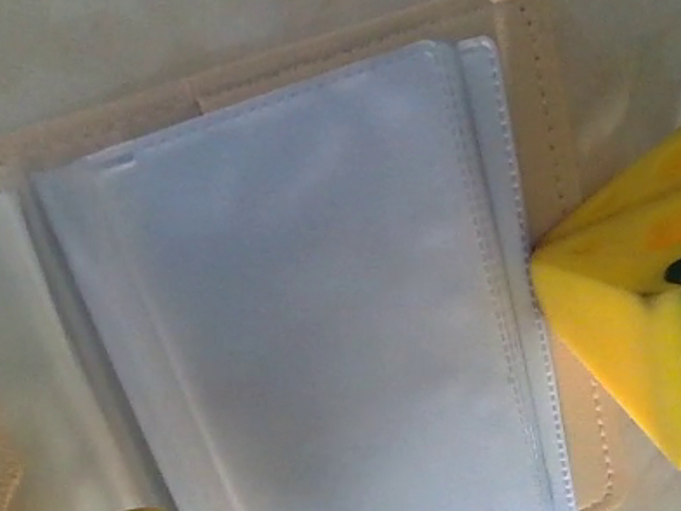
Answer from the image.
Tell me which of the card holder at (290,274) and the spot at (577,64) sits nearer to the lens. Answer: The card holder at (290,274) is closer.
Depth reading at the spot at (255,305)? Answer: Roughly 10.1 cm from the viewpoint.
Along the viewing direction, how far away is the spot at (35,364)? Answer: The camera is 9.7 cm from the spot at (35,364).
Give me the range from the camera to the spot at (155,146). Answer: It's about 9.6 cm away.
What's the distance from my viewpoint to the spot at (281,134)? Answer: About 10.1 cm.
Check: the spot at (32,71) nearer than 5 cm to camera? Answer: no
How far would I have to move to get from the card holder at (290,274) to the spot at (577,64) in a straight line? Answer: The distance is about 6.4 cm.
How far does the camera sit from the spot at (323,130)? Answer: Around 10.3 cm.
